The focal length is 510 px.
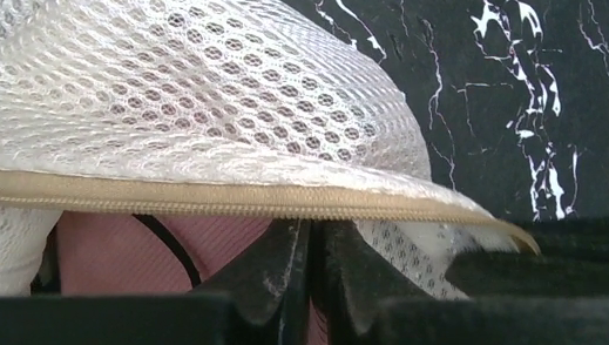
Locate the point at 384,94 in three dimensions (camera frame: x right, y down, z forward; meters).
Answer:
(0.022, -0.022, 0.138)

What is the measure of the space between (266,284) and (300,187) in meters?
0.027

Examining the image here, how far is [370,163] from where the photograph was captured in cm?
12.5

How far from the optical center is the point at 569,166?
1.081 ft

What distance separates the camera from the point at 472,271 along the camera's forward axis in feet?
0.441

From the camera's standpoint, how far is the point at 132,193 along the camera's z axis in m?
0.103

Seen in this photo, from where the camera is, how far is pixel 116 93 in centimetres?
12.1

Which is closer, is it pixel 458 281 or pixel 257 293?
pixel 257 293

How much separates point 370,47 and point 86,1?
0.150 metres

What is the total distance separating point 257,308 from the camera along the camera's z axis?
74 mm

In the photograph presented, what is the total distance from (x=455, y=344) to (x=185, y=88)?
10.0cm

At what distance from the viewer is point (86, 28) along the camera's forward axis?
0.399 feet

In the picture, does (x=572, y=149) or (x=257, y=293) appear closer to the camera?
(x=257, y=293)

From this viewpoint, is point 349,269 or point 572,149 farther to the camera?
point 572,149

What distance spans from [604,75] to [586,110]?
0.031 metres

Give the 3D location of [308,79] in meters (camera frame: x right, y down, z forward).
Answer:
(0.001, -0.023, 0.123)

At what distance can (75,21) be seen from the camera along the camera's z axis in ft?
0.400
